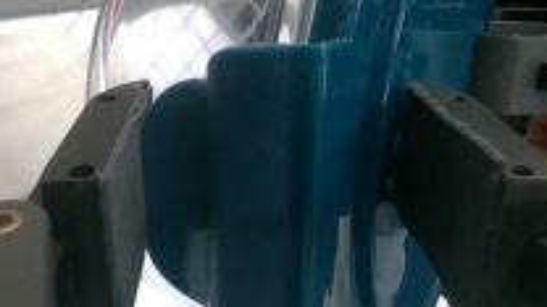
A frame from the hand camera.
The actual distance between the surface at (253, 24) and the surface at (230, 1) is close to 1 centimetre.
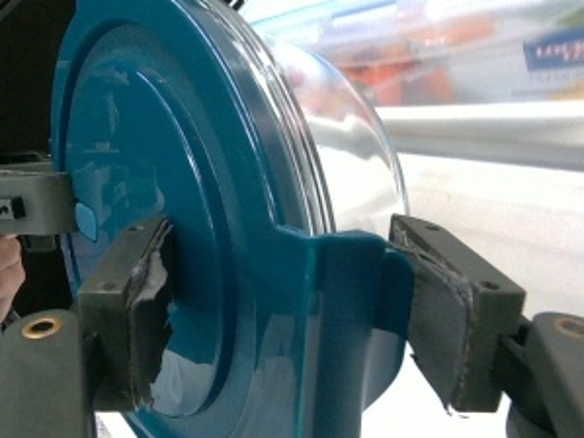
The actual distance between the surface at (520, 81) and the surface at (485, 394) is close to 14 centimetres.
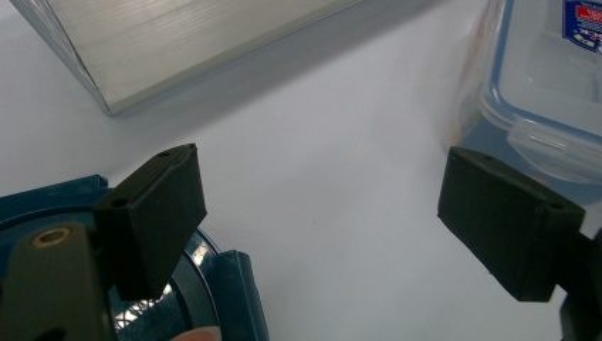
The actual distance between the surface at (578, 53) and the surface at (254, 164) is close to 22 centimetres.
